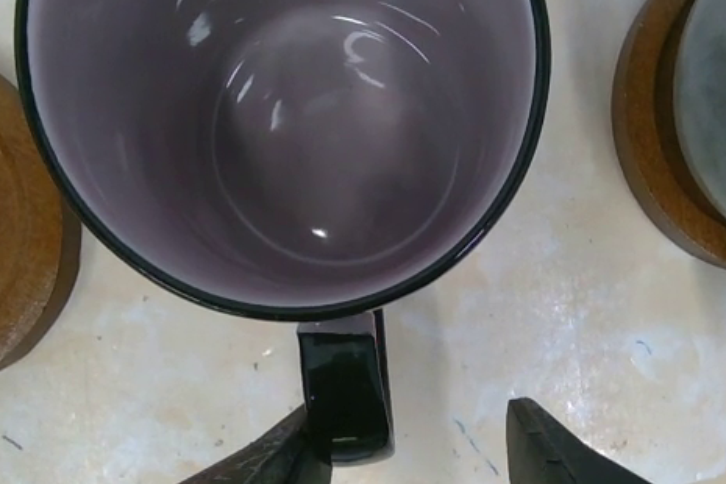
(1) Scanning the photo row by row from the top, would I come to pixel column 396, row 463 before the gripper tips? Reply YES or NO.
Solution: NO
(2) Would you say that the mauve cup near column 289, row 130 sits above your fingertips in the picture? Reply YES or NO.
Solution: YES
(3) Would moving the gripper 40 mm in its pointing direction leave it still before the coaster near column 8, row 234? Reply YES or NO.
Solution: YES
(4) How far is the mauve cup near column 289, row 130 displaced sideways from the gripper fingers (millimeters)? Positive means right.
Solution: -40
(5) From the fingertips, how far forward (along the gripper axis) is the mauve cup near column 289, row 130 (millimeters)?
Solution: 83
